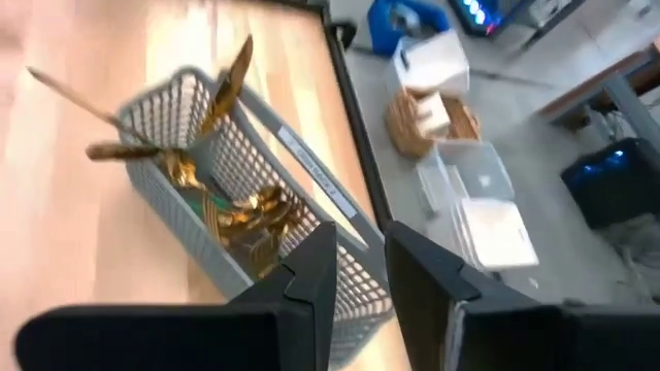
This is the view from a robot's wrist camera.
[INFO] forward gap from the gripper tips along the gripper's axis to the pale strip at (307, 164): 184 millimeters
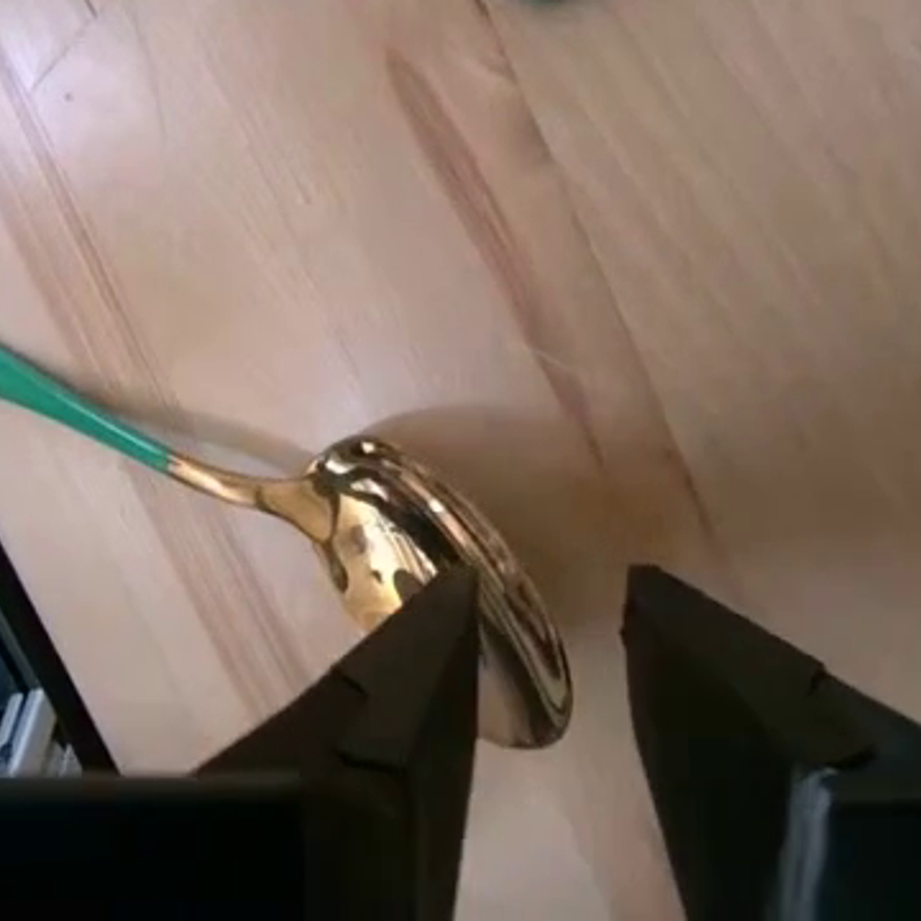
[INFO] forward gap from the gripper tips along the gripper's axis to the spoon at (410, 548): 16 millimeters
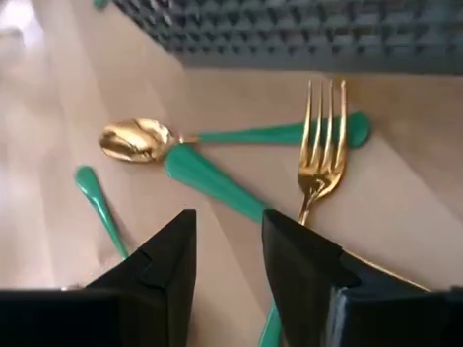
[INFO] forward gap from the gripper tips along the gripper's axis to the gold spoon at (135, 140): 117 millimeters
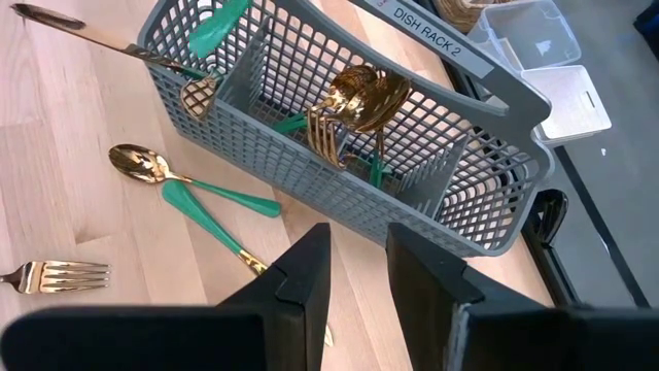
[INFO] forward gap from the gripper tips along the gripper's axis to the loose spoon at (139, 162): 216 millimeters
